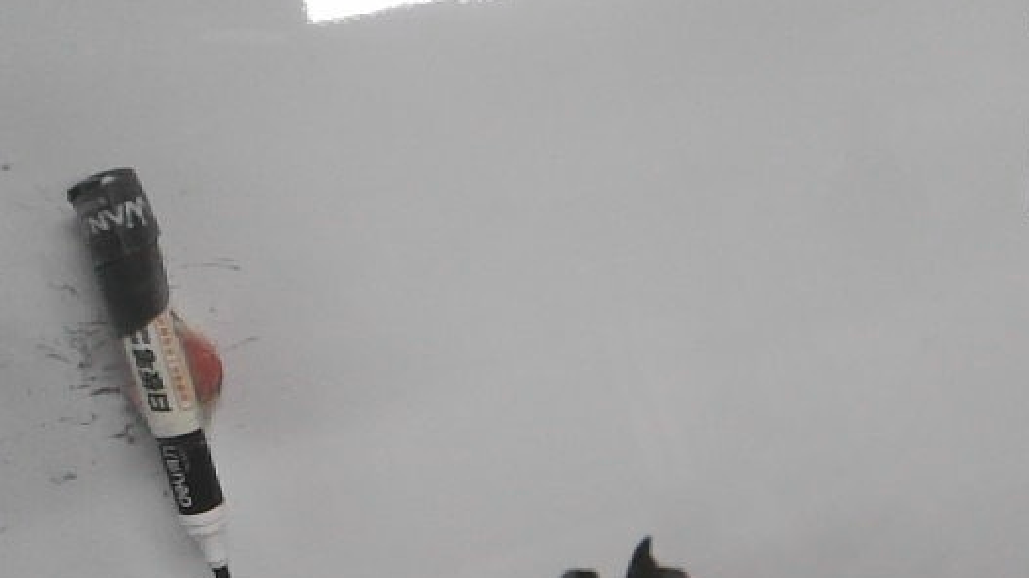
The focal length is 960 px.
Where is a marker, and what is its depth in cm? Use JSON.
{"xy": [113, 209], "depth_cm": 27.9}
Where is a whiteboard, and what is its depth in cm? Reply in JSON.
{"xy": [563, 276], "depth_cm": 36.1}
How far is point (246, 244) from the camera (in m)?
0.32
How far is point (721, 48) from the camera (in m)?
0.35
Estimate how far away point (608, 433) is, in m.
0.39
